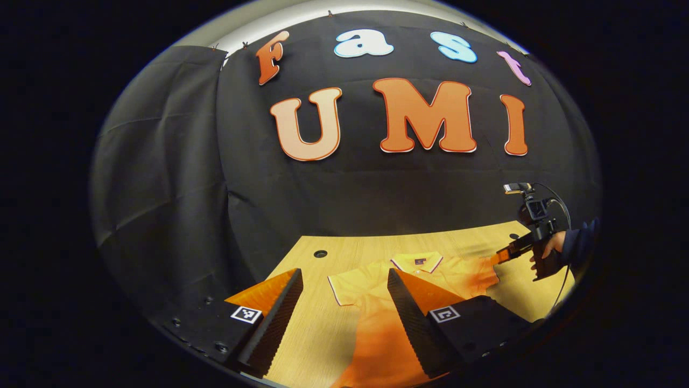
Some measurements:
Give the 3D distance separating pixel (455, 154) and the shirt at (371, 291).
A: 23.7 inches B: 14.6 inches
A
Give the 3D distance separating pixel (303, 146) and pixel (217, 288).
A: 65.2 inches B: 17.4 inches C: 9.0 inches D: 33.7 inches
D
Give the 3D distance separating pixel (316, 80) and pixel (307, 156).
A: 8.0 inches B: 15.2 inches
B
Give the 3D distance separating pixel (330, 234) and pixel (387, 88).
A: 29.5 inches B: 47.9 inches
A
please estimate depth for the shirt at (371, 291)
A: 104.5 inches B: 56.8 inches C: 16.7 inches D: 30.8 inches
C
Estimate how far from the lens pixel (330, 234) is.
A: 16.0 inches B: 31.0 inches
B
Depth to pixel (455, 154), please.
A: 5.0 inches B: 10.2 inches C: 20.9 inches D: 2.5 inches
C
